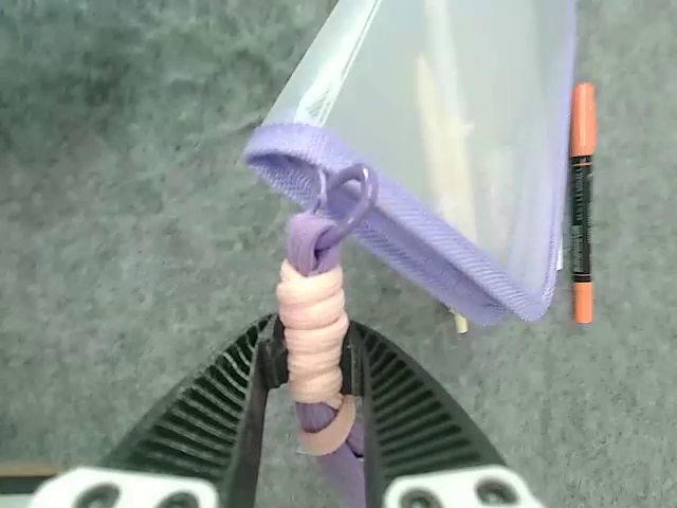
Need to know the nearer one: the spot at pixel <26, 328> or the orange marker located at <582, 202>. Answer: spot at pixel <26, 328>
How far is the spot at pixel <236, 310> from where the picture was taken, in inches? Answer: 8.8
Am I right that the spot at pixel <171, 232> is closer to the camera than the spot at pixel <332, 399>, or not? Answer: No.
How far does the spot at pixel <236, 310> sit from the orange marker located at <582, 202>, in inches? Answer: 8.4
Guess how far the spot at pixel <657, 95> is from the lens. In inches, please. Answer: 12.2
